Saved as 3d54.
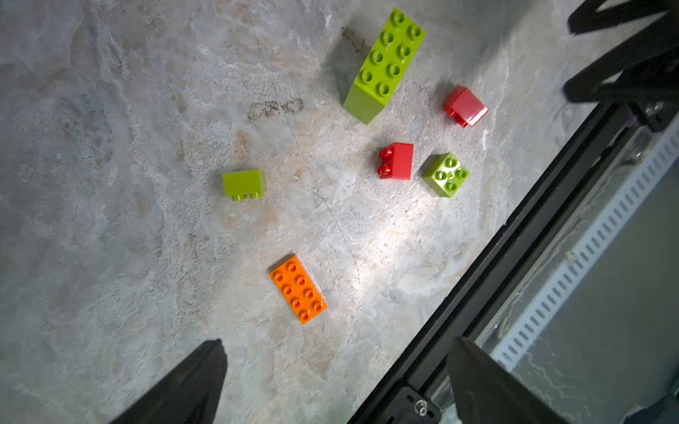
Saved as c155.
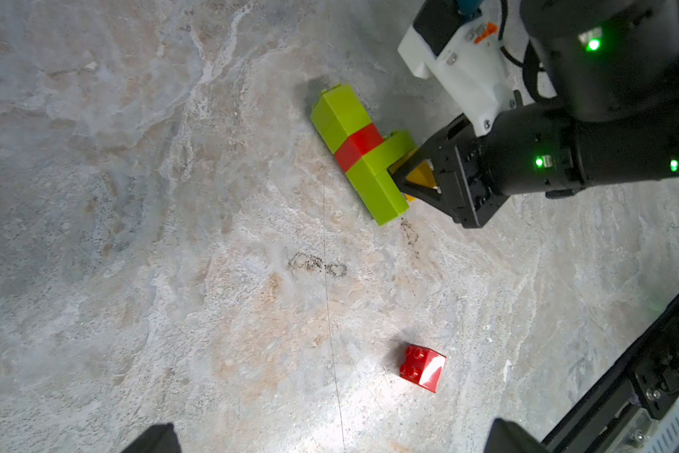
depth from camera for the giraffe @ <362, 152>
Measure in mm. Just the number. 286
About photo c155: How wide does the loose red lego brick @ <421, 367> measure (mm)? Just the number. 33
